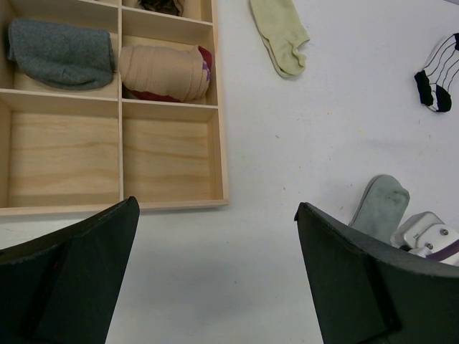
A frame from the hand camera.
1. Were the two exactly the same model, which would appear tinier in this gripper's view, the tan roll located at [165, 72] or the grey sock located at [380, 206]?
the grey sock
2. With a gradient filter shading the lower part of the frame, which of the grey sock located at [380, 206] or the tan roll located at [165, 72] receives heavier shading?
the grey sock
3. Reading the picture like a line of English text, which of the grey sock located at [380, 206] or the tan roll located at [165, 72] would you reach last?
the grey sock
4. Which is nearer to bumping into the bottom border of the picture: the grey sock located at [380, 206] or the tan roll located at [165, 72]?
the grey sock
5. Consider two claims. First: the grey roll located at [61, 54] is farther from the lens than the grey sock located at [380, 206]. Second: the grey sock located at [380, 206] is farther from the lens than the grey roll located at [61, 54]. Which one is wrong, the first claim or the second claim?
the first claim
